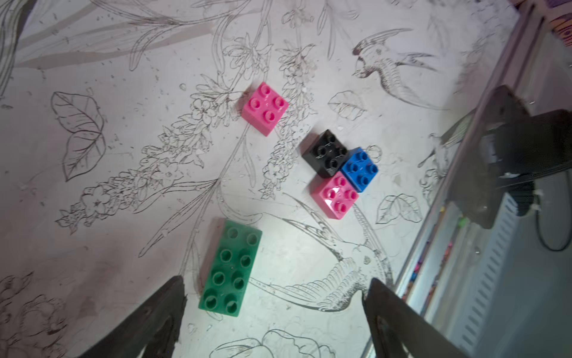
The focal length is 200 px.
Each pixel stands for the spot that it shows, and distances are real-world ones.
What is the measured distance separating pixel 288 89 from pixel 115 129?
0.525ft

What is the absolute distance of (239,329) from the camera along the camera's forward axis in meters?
0.174

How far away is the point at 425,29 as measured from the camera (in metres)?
0.282

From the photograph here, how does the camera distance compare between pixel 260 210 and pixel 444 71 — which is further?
pixel 444 71

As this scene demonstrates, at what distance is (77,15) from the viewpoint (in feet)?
0.549

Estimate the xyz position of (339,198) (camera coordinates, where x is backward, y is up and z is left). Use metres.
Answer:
(-0.191, -0.021, -0.059)

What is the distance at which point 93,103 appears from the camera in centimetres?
16.3

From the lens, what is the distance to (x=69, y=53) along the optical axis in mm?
163

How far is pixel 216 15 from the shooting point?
201mm

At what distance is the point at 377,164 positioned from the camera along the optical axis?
0.233 meters

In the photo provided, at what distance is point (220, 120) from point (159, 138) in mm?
55

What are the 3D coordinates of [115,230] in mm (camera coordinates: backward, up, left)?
(-158, -40, 126)

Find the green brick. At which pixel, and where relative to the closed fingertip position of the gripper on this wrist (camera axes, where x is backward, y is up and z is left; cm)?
(230, 268), offset (-6.6, -1.9, 3.7)

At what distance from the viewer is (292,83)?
0.215 metres

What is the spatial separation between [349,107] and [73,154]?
0.259 meters

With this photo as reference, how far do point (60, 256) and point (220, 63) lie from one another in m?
0.195

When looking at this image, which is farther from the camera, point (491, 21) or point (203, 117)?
point (491, 21)

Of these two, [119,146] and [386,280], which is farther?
[386,280]
